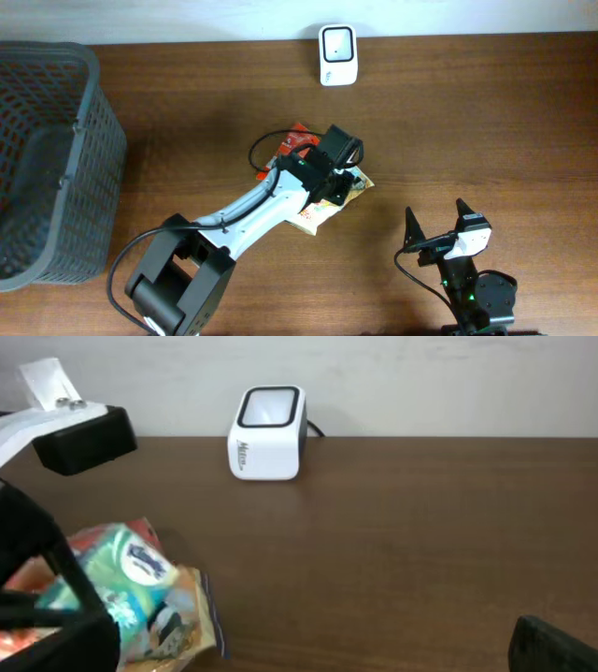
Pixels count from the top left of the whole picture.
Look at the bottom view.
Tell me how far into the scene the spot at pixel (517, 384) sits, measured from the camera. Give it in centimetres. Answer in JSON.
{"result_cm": 54.1}
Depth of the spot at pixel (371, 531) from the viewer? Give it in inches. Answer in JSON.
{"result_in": 16.4}
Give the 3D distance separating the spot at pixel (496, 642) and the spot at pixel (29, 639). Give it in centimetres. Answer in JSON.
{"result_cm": 30.0}
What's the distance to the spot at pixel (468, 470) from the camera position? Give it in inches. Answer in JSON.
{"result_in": 20.0}
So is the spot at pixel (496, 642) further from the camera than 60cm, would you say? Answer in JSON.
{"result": false}
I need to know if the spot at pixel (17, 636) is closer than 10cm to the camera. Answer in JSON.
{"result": false}
